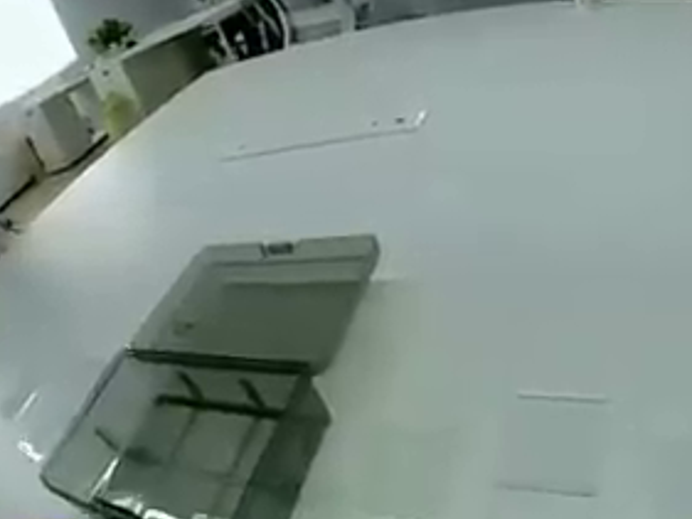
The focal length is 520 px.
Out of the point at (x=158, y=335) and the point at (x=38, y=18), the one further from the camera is the point at (x=38, y=18).
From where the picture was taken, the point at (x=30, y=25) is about 402.4 centimeters away.
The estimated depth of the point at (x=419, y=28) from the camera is 103.0 centimeters.
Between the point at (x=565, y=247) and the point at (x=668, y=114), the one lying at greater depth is the point at (x=668, y=114).
